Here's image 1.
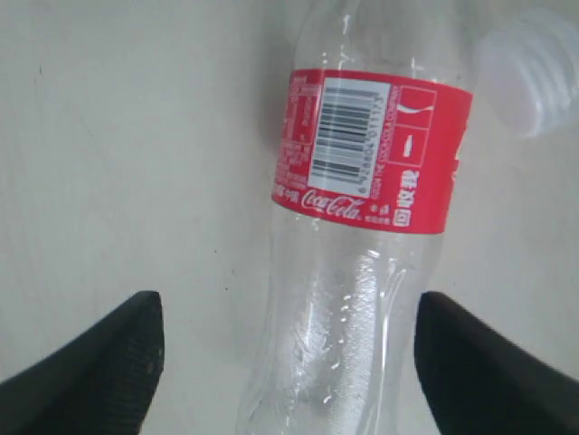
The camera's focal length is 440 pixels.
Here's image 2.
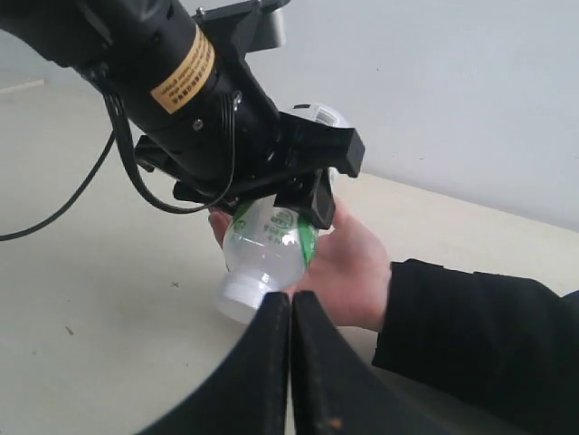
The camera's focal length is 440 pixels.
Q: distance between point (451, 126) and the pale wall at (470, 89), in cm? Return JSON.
{"value_cm": 5.7}
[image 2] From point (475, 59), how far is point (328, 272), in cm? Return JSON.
{"value_cm": 41.3}
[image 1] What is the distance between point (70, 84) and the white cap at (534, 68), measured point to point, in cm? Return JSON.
{"value_cm": 18.5}
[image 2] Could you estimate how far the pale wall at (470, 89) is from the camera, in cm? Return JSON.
{"value_cm": 62.3}
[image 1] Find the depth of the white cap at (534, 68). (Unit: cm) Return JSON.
{"value_cm": 14.7}
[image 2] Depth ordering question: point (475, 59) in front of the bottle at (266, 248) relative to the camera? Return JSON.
{"value": false}
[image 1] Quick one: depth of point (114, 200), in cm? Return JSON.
{"value_cm": 20.6}
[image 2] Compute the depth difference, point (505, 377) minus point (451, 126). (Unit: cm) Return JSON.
{"value_cm": -35.2}
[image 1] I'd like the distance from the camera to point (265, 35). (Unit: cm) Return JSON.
{"value_cm": 19.1}
